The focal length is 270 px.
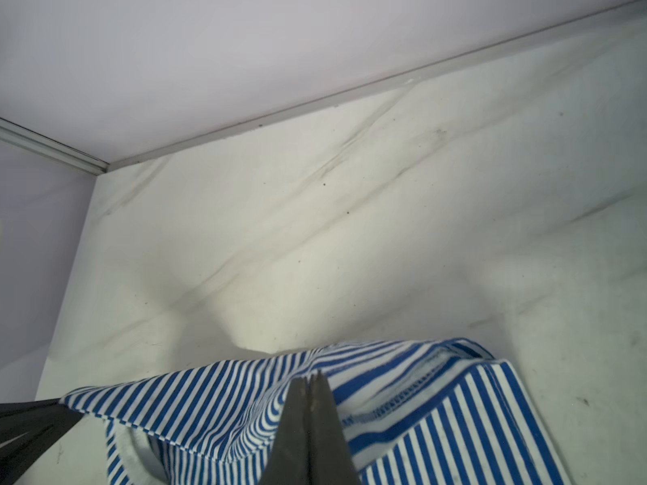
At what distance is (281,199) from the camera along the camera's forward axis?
0.294m

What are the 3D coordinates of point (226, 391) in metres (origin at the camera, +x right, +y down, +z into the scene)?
(-0.085, 0.120, 0.232)

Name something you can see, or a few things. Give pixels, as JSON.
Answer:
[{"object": "hem", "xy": [406, 395]}]

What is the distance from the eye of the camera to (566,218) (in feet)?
0.578

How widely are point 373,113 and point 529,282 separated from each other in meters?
0.180

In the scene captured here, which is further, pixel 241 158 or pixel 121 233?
pixel 121 233

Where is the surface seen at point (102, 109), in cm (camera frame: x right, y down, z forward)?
(-34.5, -19.4, 39.8)

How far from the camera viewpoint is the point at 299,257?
0.872ft

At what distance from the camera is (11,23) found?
26.6 centimetres

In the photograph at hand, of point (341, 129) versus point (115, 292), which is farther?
point (115, 292)

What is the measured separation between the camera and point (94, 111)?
16.03 inches

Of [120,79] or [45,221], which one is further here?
[45,221]

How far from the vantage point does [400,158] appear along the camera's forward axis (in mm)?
237

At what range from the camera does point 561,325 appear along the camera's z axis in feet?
0.546

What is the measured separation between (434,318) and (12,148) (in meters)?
0.774

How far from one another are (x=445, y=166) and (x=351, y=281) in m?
0.113

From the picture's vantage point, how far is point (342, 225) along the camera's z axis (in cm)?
25.0

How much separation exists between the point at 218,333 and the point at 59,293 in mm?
515
